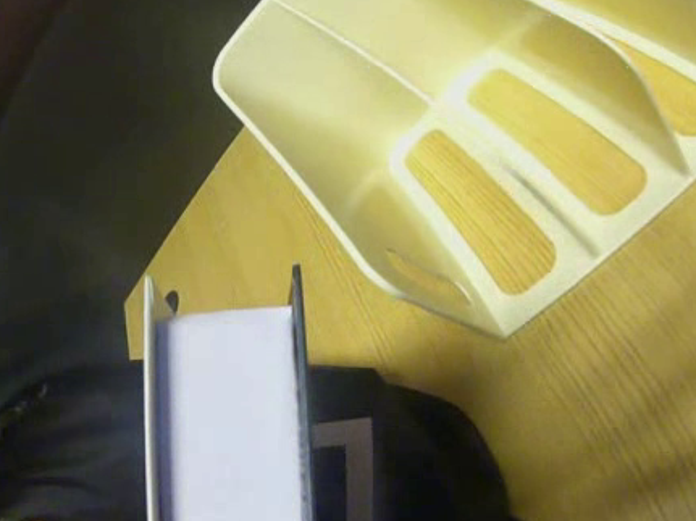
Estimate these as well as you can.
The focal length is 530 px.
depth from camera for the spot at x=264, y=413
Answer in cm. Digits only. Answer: 11.1
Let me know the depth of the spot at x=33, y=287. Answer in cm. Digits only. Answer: 72.2
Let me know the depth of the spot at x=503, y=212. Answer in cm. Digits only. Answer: 36.2
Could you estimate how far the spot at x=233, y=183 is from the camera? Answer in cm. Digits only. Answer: 67.5
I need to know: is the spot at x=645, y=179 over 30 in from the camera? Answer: No
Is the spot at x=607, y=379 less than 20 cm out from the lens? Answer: No
